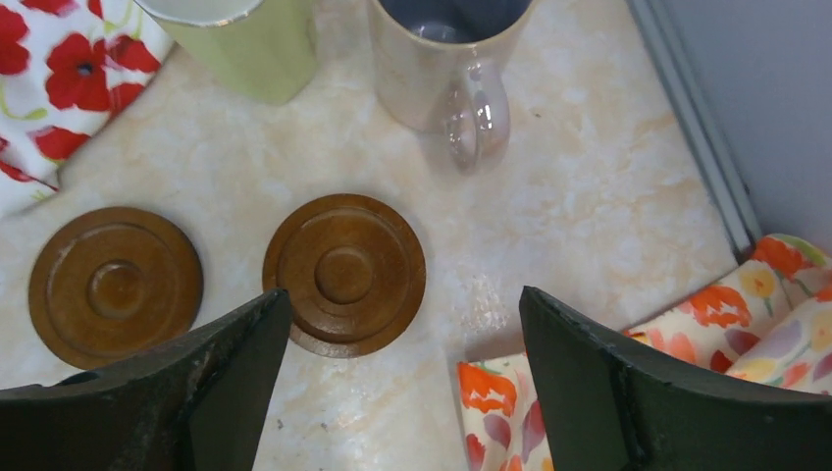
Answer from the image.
<question>Which side should the gripper move toward to increase its distance from the pale-yellow mug at pixel <249, 38>?</question>
<answer>right</answer>
<question>Where the red-flowered cloth at pixel <84, 48> is the reference, is the pale-yellow mug at pixel <249, 38> right or left of it in the photo?</question>
<answer>right</answer>
